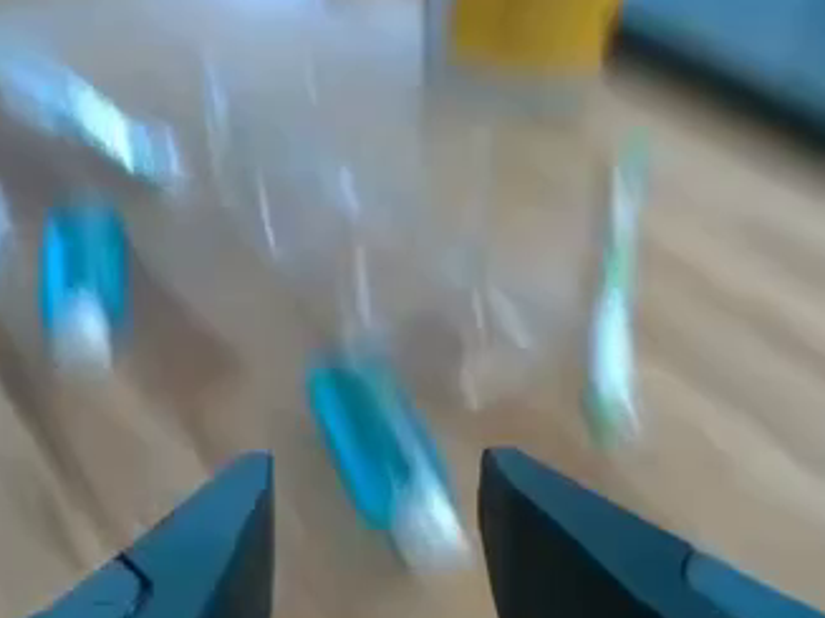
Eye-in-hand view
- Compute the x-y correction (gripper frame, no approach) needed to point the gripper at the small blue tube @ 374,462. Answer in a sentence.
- The sideways and vertical offset from the gripper's axis to the small blue tube @ 374,462 is 0.5 inches right and 3.6 inches down.
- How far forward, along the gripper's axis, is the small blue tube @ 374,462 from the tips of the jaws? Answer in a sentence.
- The forward offset of the small blue tube @ 374,462 from the gripper's fingertips along the tool axis is 6.4 inches.
